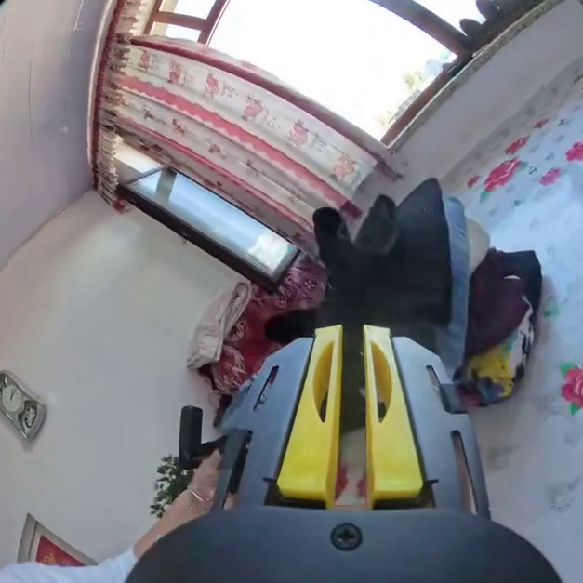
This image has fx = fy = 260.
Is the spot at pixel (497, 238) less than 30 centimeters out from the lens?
no

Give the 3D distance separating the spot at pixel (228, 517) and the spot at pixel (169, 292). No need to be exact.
around 208 centimeters

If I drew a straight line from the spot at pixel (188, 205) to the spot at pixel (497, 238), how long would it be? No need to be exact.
around 192 centimeters

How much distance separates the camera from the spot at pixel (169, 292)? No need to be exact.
around 191 centimeters

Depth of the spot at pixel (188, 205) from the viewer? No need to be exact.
around 187 centimeters

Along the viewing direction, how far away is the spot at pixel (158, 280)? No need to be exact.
around 193 centimeters

